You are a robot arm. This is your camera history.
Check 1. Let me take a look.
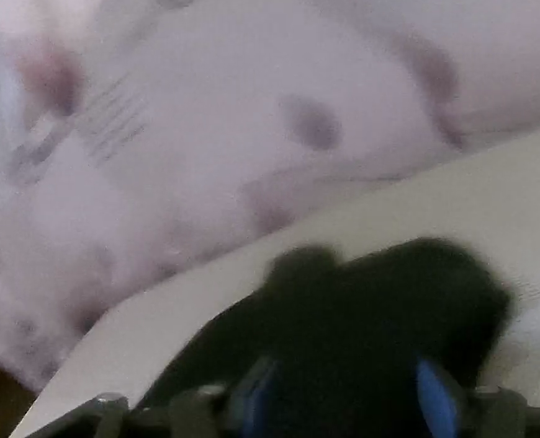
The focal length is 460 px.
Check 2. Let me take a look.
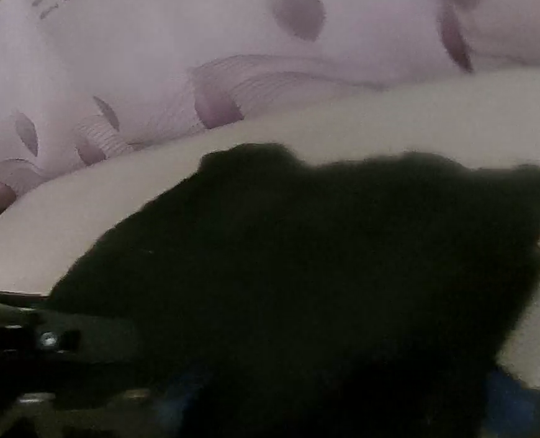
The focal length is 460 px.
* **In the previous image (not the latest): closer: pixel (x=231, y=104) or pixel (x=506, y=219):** Pixel (x=506, y=219)
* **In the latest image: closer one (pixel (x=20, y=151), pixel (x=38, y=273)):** Pixel (x=38, y=273)
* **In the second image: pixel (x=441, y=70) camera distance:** 38 centimeters
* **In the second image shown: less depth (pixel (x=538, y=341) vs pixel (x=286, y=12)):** Pixel (x=538, y=341)
